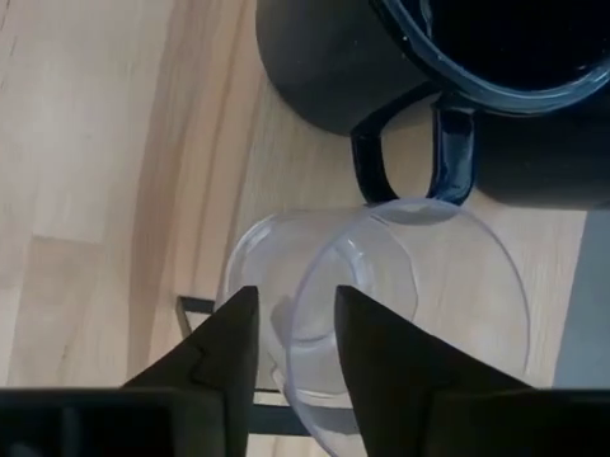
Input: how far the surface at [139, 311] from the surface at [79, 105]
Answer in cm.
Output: ~16 cm
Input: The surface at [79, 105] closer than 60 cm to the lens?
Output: Yes
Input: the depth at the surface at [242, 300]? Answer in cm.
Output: ~9 cm
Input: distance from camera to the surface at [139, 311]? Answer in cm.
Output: ~31 cm
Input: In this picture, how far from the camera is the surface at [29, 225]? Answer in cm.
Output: ~27 cm
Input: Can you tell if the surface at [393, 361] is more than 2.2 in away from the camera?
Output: Yes
